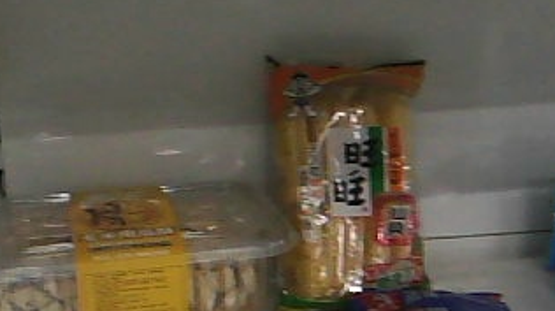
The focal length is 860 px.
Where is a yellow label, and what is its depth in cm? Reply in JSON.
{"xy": [134, 260], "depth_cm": 57.1}
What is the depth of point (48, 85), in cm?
67.8
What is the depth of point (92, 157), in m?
0.704
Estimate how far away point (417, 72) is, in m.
0.705
